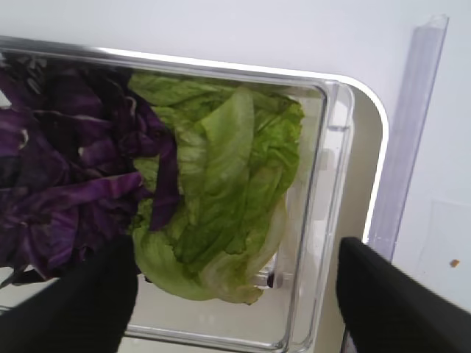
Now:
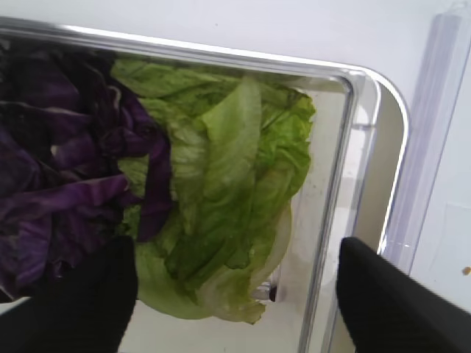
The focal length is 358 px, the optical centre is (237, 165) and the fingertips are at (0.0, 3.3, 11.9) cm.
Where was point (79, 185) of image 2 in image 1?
[101, 181]
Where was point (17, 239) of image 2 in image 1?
[49, 227]
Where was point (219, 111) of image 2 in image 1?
[216, 116]
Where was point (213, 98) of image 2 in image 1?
[213, 105]
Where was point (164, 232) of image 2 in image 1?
[174, 223]
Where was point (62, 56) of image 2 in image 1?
[88, 72]
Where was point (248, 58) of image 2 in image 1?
[240, 71]
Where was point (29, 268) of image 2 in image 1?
[59, 252]
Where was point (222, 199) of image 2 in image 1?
[221, 193]
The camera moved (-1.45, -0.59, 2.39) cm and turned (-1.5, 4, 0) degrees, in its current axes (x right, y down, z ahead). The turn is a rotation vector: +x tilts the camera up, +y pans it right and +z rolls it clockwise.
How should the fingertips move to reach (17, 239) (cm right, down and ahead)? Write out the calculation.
In image 1: (49, 227)
Lens distortion: small
With the camera's turn undone = (49, 227) rotated by (1.5, -4, 0) degrees = (17, 220)
Parallax in y = 220 - 239 = -19 px
Pixels from centre = 220 - 165 = 55 px
Depth = (focal length * move down - pixels from centre * move ahead) / parallax = (358 * (-0.59) - 55 * 2.39) / (-19) = (-211.22 - 131.45) / (-19) = -342.67 / (-19) = 18.0 cm
Right of the camera ~ -10.9 cm
Down from the camera ~ 3.7 cm
Offset = (right, down, depth) - fingertips = (-10.9, 3.7, 18.0) - (0.0, 3.3, 11.9) = (-10.9, 0.4, 6.1) cm
If I closed now, would that point be between the fingertips? no
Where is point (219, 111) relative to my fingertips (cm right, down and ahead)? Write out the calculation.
In image 1: (216, 116)
Lens distortion: small
With the camera's turn undone = (216, 116) rotated by (1.5, -4, 0) degrees = (191, 106)
Parallax in x = 191 - 219 = -28 px
Pixels from centre = 191 - 237 = -46 px
Depth = (focal length * move right - pixels from centre * move ahead) / parallax = (358 * (-1.45) - (-46) * 2.39) / (-28) = (-519.1 - (-109.94)) / (-28) = -409.16 / (-28) = 14.6 cm
Right of the camera = (x - centre x) * depth / focal length = (219 - 237) * 14.6 / 358 = -0.7 cm
Down from the camera = (y - centre y) * depth / focal length = (111 - 165) * 14.6 / 358 = -2.2 cm
Offset = (right, down, depth) - fingertips = (-0.7, -2.2, 14.6) - (0.0, 3.3, 11.9) = (-0.7, -5.5, 2.7) cm
If I closed now, would that point be between the fingertips? no
